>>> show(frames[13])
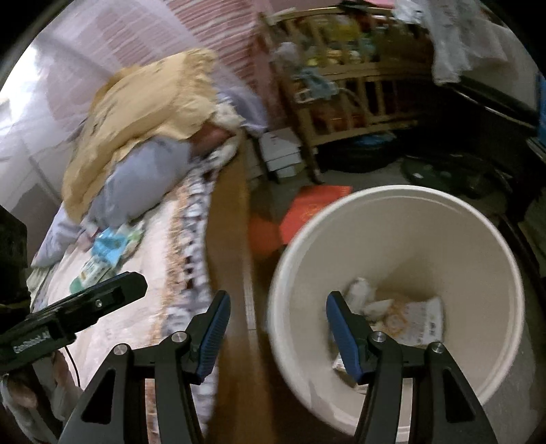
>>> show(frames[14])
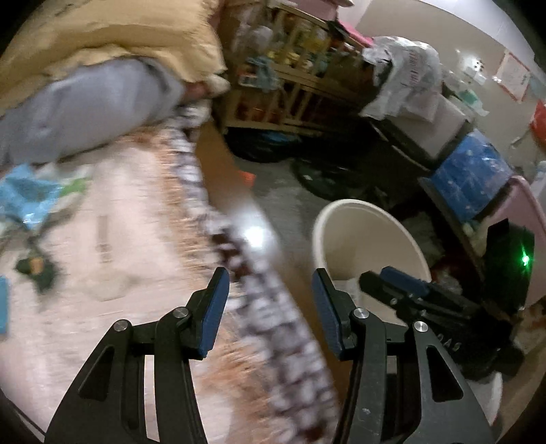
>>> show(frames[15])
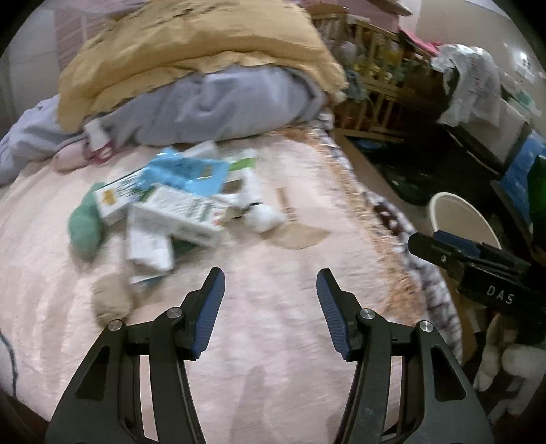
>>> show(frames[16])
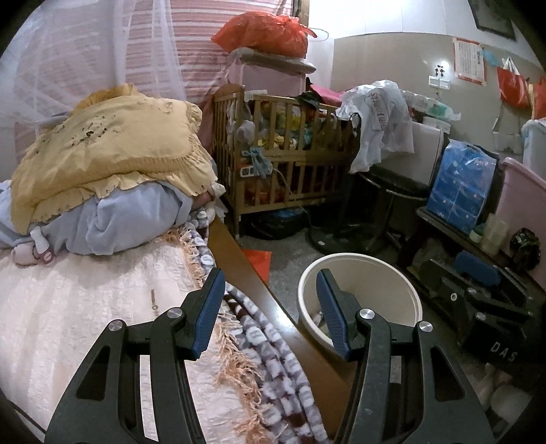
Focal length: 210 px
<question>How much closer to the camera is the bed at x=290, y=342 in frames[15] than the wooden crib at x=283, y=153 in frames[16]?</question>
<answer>89.5 centimeters</answer>
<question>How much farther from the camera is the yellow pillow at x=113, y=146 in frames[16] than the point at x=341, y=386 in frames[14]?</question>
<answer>19.8 centimeters</answer>
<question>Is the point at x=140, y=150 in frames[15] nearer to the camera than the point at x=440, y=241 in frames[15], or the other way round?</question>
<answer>the point at x=440, y=241 in frames[15]</answer>
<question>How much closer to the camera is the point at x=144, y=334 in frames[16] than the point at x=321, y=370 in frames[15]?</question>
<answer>7.8 centimeters</answer>
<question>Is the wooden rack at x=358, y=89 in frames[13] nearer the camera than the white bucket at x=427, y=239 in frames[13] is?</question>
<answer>nope</answer>
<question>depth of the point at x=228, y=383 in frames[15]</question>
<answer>13.9 centimeters</answer>
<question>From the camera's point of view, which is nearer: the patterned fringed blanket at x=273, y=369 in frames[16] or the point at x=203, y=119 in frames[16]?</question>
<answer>the patterned fringed blanket at x=273, y=369 in frames[16]</answer>
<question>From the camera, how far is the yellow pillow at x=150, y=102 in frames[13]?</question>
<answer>31.1 centimeters</answer>
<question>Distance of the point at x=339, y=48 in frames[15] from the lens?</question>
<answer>60.1 centimeters</answer>
